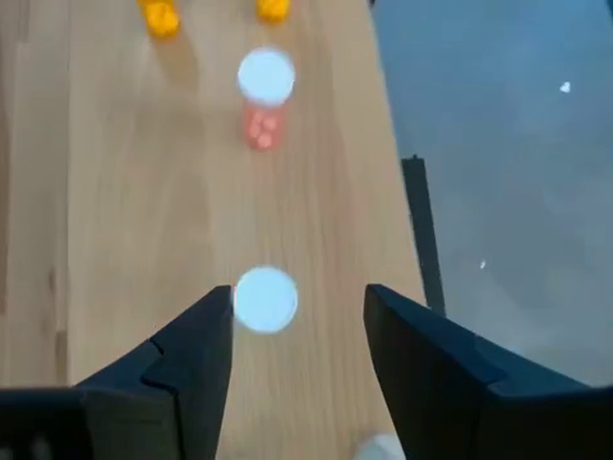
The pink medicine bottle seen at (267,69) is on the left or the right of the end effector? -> Left
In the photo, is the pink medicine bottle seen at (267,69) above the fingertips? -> Yes
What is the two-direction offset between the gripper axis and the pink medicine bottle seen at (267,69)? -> Left 0.010m, up 0.058m
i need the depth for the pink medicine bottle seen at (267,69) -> 0.191m
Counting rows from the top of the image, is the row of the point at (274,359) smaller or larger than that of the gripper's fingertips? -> Larger
